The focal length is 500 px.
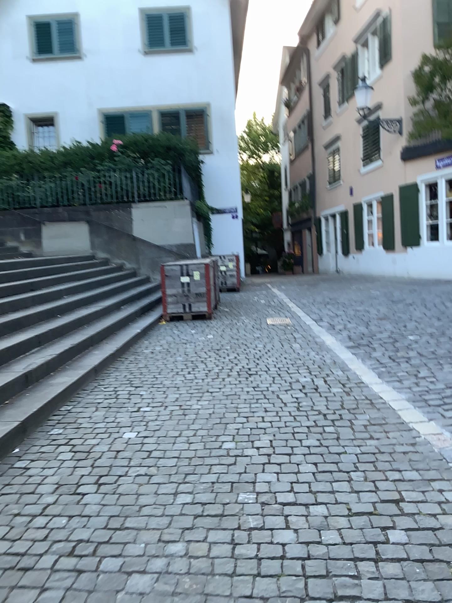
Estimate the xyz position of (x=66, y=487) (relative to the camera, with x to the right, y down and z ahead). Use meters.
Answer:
(-0.86, 1.04, 2.68)

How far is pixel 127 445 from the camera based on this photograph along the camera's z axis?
3229 mm

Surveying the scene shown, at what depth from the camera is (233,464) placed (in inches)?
114

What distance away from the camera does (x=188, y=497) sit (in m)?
2.53

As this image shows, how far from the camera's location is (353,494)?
8.14 ft

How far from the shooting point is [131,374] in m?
4.91

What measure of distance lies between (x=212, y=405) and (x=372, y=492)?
1.72 m

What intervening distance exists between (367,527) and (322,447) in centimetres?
88

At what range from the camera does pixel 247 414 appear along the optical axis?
3.74 meters

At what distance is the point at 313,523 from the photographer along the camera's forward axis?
2.25 m

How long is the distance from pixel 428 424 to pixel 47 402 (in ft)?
9.28

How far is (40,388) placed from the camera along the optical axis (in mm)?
4094

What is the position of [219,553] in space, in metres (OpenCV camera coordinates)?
(-0.03, 1.07, 2.07)

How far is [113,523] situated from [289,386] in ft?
7.77

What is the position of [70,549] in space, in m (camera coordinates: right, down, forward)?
(-0.66, 1.09, 2.15)

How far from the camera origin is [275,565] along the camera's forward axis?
6.52 ft
